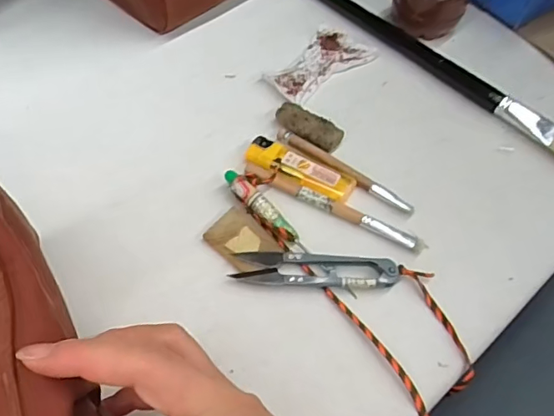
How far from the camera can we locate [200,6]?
1.445ft

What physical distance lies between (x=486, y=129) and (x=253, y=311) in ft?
0.79

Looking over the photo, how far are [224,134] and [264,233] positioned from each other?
9.6 centimetres

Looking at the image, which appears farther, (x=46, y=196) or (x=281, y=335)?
(x=46, y=196)

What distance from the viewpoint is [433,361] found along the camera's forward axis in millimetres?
306

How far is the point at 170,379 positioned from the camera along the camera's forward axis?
0.20 metres

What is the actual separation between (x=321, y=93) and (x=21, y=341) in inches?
11.67

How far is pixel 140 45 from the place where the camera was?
1.450 ft

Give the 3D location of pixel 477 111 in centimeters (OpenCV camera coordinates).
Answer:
(15.7, -7.5, 42.1)

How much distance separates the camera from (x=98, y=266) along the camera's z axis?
0.32m

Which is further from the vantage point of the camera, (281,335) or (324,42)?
(324,42)

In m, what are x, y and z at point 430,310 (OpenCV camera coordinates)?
(0.094, 0.063, 0.321)

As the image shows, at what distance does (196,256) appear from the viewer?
330 millimetres

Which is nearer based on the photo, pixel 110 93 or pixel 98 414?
pixel 98 414

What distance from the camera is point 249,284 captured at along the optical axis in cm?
31.6

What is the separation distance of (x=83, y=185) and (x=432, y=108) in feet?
0.91

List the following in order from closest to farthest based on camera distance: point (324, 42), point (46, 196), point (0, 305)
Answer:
point (0, 305), point (46, 196), point (324, 42)

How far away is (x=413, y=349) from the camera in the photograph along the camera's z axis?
0.31 metres

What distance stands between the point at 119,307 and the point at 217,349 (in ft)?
0.21

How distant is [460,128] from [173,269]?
0.25 meters

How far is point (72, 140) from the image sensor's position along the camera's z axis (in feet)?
1.25

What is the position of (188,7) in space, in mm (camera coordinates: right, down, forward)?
(-74, -167, 432)

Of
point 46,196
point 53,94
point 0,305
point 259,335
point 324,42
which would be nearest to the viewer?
point 0,305
